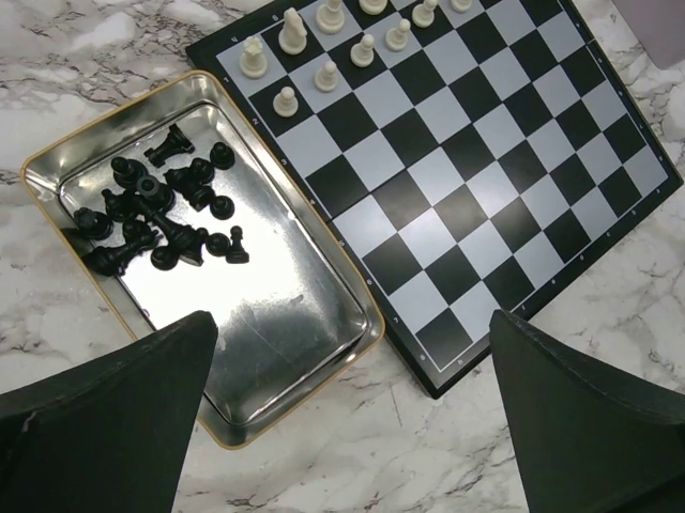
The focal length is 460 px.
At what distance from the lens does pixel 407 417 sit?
0.324 metres

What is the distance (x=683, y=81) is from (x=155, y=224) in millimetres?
455

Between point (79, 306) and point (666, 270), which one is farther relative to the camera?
point (666, 270)

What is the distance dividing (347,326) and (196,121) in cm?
16.7

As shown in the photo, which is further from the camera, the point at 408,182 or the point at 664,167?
the point at 664,167

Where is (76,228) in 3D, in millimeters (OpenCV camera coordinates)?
(-154, -16, 279)

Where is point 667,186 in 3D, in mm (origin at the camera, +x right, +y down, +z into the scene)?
(268, -58, 363)

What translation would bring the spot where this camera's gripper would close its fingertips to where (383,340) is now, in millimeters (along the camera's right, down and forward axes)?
(26, 39, 176)

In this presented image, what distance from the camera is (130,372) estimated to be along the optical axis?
3.90 inches

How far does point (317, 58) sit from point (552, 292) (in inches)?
9.34

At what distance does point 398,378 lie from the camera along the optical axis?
0.325 m

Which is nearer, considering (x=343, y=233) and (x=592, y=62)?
(x=343, y=233)

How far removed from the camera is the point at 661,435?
0.060 meters

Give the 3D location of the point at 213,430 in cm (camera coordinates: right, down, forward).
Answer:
(-6.9, 9.4, 25.4)

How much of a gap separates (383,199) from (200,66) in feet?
0.474

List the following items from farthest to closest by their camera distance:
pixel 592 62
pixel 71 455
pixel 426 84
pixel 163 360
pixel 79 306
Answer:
pixel 592 62, pixel 426 84, pixel 79 306, pixel 163 360, pixel 71 455

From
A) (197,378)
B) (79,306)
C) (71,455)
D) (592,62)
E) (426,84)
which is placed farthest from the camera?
(592,62)

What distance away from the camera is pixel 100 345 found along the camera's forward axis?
0.958 feet

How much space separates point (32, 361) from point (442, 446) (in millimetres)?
269

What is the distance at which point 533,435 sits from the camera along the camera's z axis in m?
0.108

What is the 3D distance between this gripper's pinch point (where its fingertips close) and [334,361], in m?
0.169

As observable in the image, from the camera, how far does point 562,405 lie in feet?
0.301

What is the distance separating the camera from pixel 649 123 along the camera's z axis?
384 mm

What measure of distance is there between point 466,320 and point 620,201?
164 millimetres

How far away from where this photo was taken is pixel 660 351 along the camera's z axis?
14.52 inches

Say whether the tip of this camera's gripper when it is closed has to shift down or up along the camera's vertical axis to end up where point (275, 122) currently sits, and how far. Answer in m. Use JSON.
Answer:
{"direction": "up", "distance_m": 0.108}

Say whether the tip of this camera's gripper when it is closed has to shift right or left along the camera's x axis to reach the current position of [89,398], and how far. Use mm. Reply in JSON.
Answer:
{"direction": "left", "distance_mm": 48}
